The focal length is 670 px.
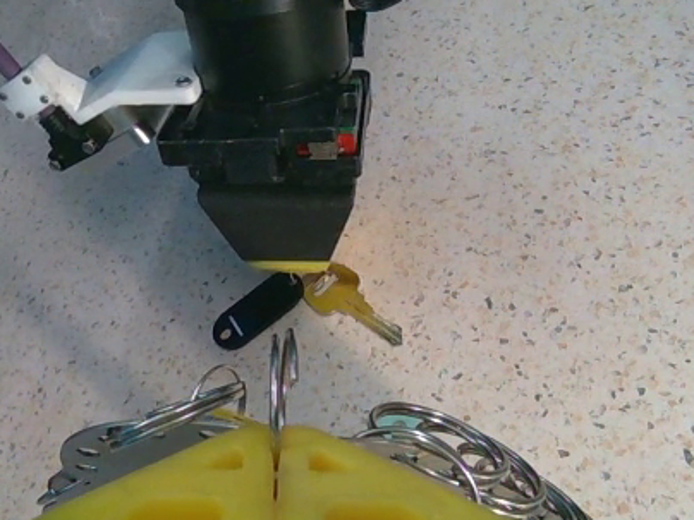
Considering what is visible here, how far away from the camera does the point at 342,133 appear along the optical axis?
21.5cm

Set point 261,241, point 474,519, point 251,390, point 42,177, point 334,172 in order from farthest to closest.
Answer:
point 42,177 > point 251,390 > point 261,241 > point 334,172 > point 474,519

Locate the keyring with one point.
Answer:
(500, 477)

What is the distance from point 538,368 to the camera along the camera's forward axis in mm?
262

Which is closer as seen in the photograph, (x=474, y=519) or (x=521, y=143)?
(x=474, y=519)

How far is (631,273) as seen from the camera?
27.1 centimetres

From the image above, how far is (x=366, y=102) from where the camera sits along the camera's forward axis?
24.1cm

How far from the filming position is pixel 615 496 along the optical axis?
9.21 inches

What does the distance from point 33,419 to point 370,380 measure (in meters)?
0.168

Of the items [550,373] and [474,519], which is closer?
[474,519]

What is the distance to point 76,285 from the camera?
0.352m

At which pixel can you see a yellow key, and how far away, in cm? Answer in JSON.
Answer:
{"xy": [351, 306], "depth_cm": 29.7}

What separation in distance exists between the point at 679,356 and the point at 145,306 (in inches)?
9.16

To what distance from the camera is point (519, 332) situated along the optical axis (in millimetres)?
272

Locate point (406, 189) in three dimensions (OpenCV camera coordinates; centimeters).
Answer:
(2.8, -3.4, 32.4)

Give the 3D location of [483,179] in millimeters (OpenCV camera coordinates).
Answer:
(62, -37, 314)

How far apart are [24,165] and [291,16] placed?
0.294 meters

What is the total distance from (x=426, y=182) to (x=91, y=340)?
0.604 ft

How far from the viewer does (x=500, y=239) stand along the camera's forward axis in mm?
296
